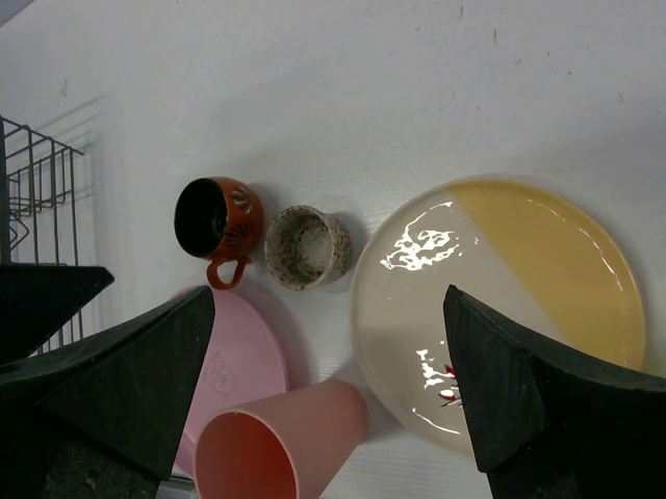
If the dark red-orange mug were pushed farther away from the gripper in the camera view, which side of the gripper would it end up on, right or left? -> left
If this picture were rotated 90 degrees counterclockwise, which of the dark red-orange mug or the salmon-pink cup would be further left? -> the dark red-orange mug
